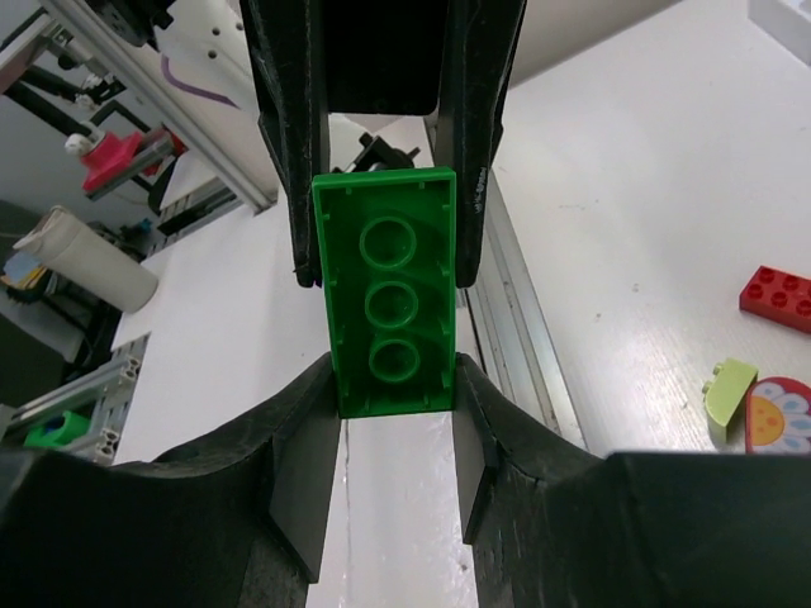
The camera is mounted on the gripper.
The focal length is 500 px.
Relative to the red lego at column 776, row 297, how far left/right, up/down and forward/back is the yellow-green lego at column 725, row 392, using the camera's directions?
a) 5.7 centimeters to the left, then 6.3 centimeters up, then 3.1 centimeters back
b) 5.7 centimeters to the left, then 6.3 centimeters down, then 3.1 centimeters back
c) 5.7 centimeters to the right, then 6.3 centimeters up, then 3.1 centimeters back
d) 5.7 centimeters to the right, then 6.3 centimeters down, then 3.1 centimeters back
b) 5.7 centimeters to the left, then 6.3 centimeters down, then 3.1 centimeters back

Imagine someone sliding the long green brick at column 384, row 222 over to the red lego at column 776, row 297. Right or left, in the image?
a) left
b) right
b) right

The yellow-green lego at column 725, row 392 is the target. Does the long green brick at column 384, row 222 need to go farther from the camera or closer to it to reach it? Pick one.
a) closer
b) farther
b) farther

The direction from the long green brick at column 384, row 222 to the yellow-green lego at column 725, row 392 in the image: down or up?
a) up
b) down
b) down

